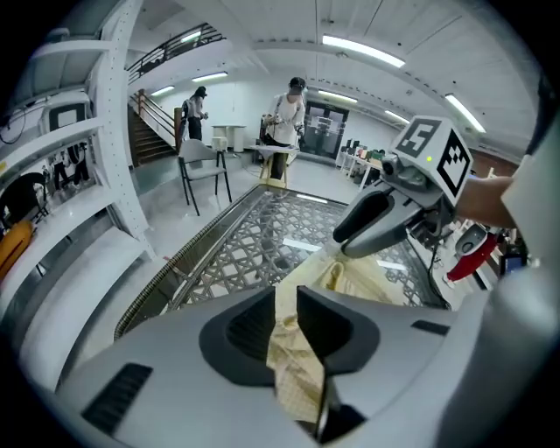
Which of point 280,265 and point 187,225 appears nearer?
point 280,265

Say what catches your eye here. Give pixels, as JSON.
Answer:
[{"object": "cloth", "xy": [293, 358]}, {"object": "chair", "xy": [203, 166]}]

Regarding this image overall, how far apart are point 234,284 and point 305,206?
0.35m

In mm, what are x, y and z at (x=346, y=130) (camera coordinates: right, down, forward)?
(2612, -3822, 4499)

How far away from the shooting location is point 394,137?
12.680 ft

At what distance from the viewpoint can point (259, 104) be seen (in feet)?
9.69

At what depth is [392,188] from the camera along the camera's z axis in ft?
0.47

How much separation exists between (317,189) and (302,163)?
2.51 m

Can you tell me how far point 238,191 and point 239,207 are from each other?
5.830 feet

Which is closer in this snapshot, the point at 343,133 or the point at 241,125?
the point at 241,125

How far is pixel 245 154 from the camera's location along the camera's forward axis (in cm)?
323.0

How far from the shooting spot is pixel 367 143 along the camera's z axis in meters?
4.38

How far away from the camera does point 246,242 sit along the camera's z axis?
29.2 cm

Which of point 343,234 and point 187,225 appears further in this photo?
point 187,225

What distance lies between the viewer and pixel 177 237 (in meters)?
1.07

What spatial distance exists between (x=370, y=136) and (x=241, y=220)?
21.055 feet

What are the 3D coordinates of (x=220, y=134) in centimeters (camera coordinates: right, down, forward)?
(-181.4, -259.0, 321.1)

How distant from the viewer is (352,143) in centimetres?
421.1
